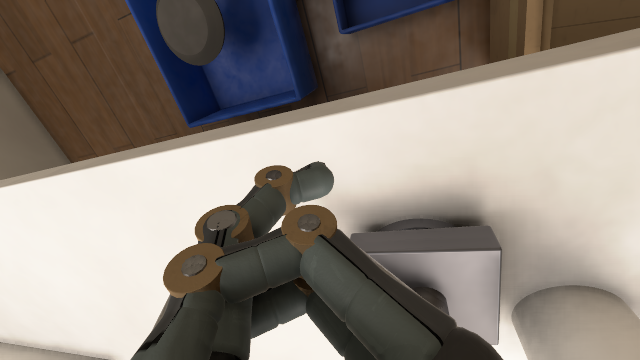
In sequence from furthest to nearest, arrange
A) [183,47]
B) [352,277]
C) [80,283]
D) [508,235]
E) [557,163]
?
[183,47], [80,283], [508,235], [557,163], [352,277]

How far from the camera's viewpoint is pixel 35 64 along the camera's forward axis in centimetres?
114.3

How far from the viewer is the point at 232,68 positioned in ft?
3.031

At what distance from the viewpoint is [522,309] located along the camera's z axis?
0.641 feet

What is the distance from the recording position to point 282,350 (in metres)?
0.325

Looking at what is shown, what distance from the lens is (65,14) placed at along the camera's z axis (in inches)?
39.13

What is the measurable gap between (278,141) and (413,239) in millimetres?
113

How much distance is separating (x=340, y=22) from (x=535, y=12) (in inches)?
16.29

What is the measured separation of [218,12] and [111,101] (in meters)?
0.826

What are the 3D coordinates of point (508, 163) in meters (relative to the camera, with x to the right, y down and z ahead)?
(0.112, -0.010, 0.154)

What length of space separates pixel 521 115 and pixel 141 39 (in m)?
1.239

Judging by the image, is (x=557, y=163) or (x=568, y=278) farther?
(x=568, y=278)

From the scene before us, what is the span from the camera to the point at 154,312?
0.360 metres

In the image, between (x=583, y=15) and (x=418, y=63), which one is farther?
(x=418, y=63)

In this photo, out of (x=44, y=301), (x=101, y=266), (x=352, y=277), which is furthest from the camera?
(x=44, y=301)

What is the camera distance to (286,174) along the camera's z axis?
10.3 centimetres

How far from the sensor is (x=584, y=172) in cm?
14.6

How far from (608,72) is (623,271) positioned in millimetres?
135

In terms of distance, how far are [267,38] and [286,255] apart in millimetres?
936

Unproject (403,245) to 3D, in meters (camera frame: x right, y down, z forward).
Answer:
(0.053, 0.042, 0.165)

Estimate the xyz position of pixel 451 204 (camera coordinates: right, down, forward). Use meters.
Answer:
(0.089, 0.017, 0.175)

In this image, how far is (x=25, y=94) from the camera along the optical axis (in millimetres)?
1244

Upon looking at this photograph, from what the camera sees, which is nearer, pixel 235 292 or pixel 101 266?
pixel 235 292
